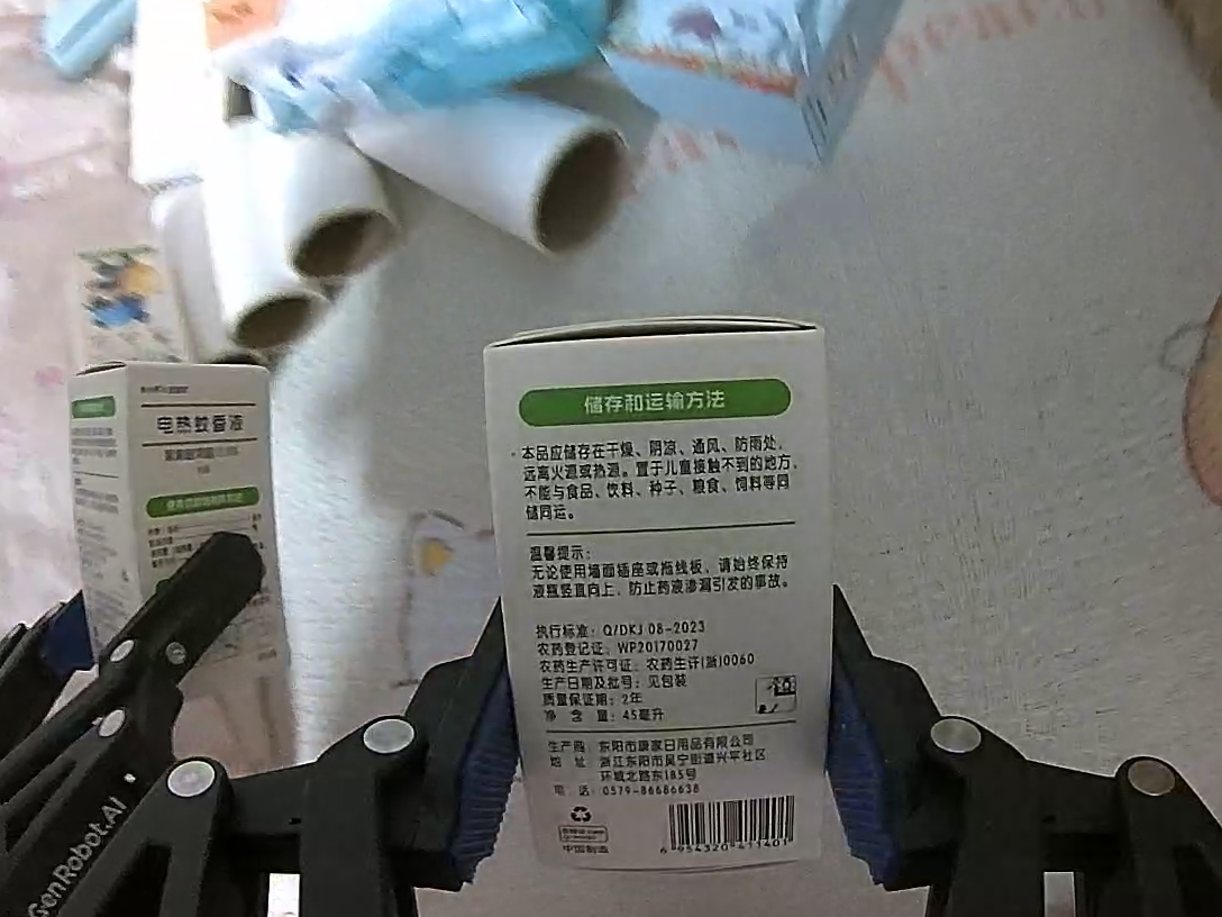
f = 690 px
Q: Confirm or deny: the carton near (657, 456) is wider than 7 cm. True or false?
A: False
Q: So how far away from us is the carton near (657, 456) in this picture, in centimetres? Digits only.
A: 9.7
